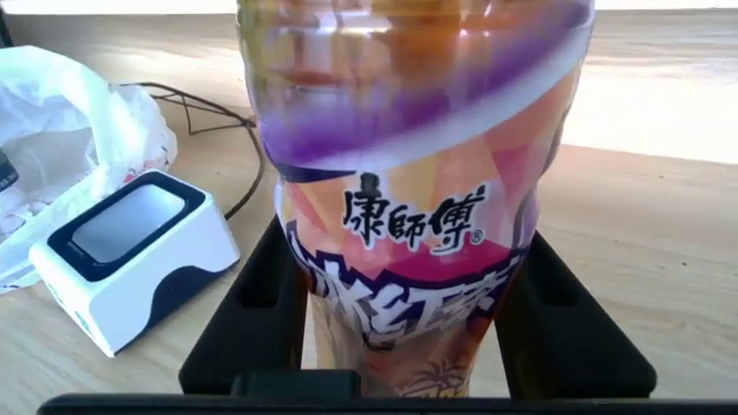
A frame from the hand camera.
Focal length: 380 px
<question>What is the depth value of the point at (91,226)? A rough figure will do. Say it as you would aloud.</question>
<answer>Two hundred seventy-four millimetres.</answer>
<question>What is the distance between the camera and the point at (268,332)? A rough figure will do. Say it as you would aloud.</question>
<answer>Seventy-five millimetres.</answer>
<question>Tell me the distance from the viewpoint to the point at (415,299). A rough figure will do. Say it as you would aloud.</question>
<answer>Seventy-seven millimetres.</answer>
